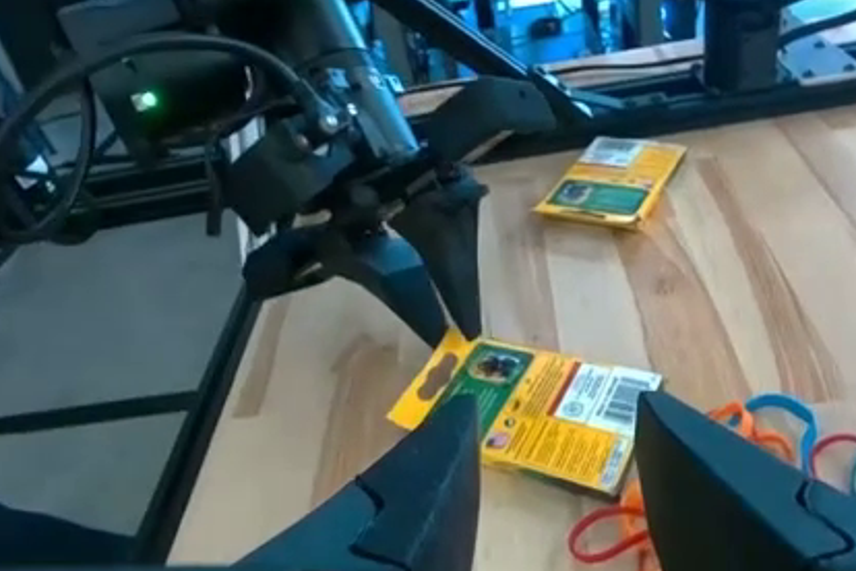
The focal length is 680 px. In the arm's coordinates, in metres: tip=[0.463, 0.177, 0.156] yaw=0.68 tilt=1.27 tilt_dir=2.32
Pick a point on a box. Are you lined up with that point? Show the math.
Box: pixel (542, 396)
Spot straight below the gripper: below the picture
Offset right in the picture ≈ -0.026 m
Offset up in the picture ≈ 0.154 m
Picture right, in the arm's axes = (cos(yaw), sin(yaw)) = (cos(0.68), sin(0.68)) = (0.778, 0.629)
Picture up, in the arm's axes = (-sin(yaw), cos(yaw)) = (-0.629, 0.778)
Move = offset right * picture right + offset up * picture up = -0.026 * (0.778, 0.629) + 0.154 * (-0.629, 0.778) = (-0.117, 0.103) m
Target = tip + move = (0.463, 0.177) + (-0.117, 0.103) = (0.346, 0.280) m
Distance to move = sqrt((-0.117)^2 + 0.103^2) = 0.156 m
Lined up (within 0.02 m)? 0.156 >= 0.02, so no
